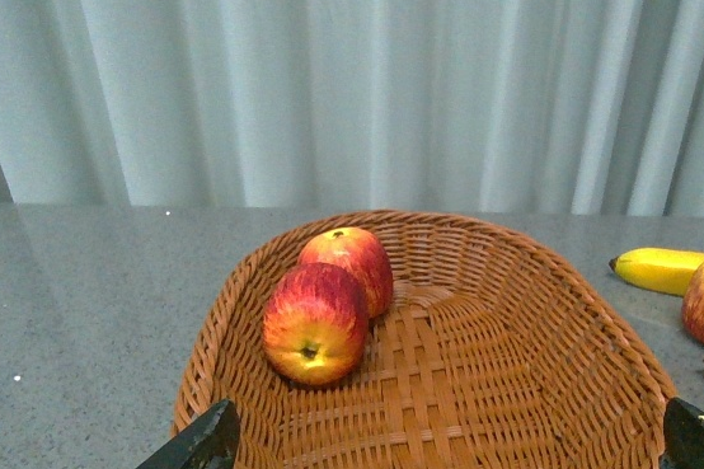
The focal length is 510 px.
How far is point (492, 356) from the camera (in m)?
0.354
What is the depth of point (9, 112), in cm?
59.8
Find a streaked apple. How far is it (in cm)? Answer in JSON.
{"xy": [315, 324], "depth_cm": 29.3}
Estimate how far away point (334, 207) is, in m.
0.695
